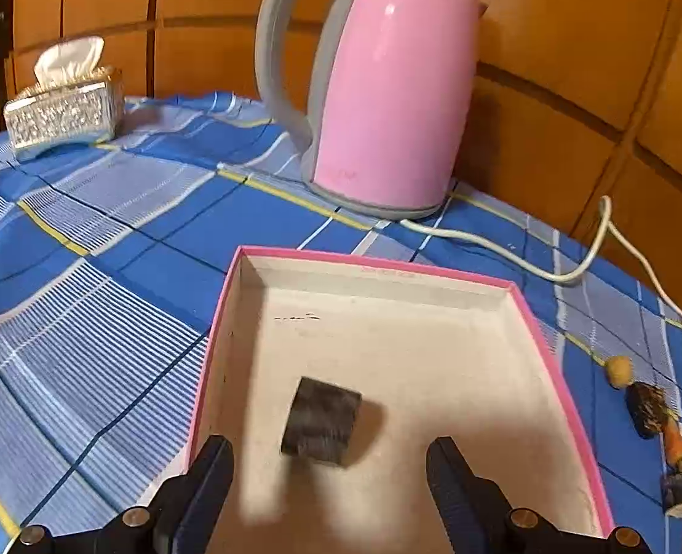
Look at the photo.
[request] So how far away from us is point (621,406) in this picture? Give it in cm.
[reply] 22.6 cm
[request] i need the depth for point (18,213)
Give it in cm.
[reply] 27.3 cm
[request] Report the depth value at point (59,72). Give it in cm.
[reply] 36.7 cm
